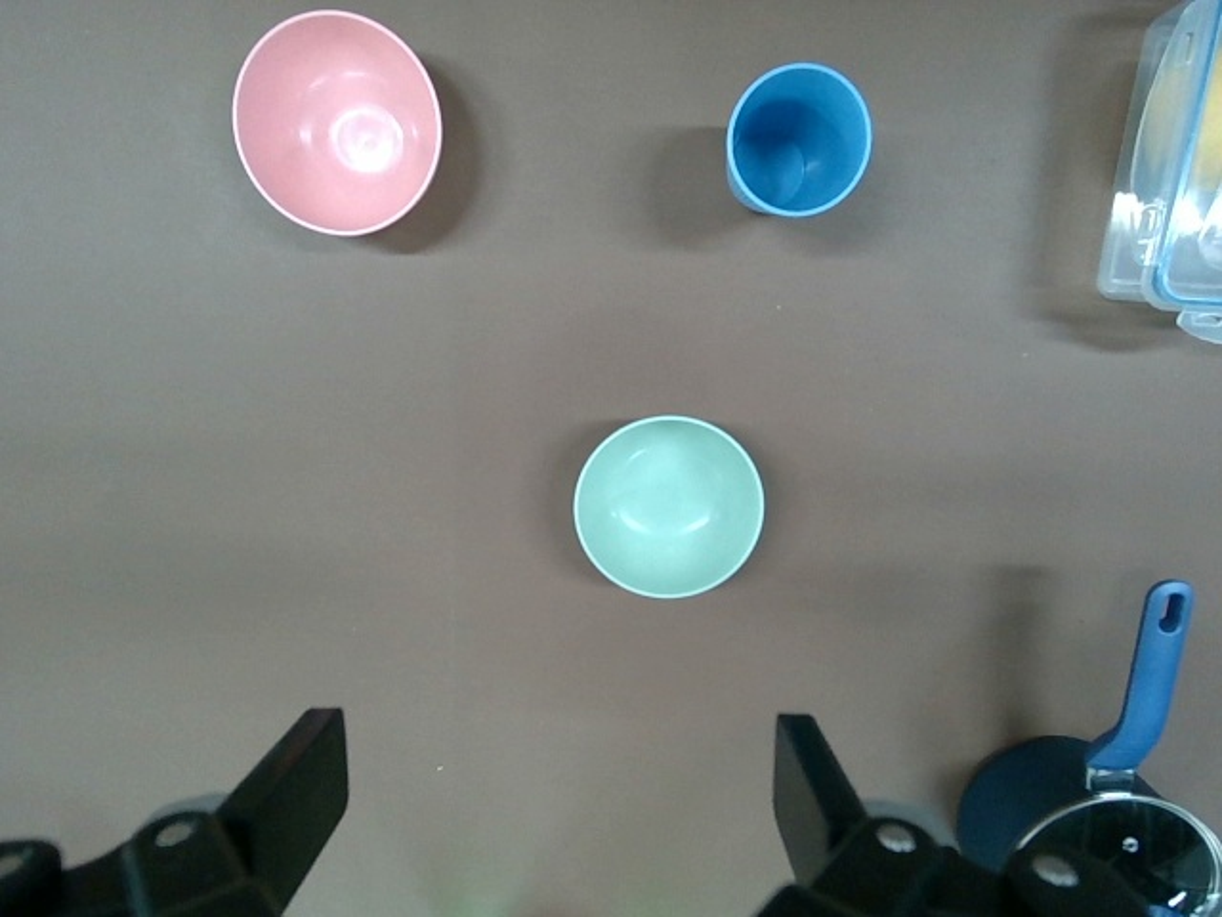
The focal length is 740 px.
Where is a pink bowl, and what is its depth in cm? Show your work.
Location: (337, 113)
Endpoints: (233, 122), (440, 122)
Span in the image = 440 - 233 = 207 px
Real span ≈ 13.1 cm
Distance from the camera = focal length · real span / span in the image = 740 · 13.1 / 207 = 46.8 cm
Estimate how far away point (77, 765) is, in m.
0.640
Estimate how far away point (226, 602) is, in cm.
60.4
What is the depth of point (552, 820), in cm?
64.5
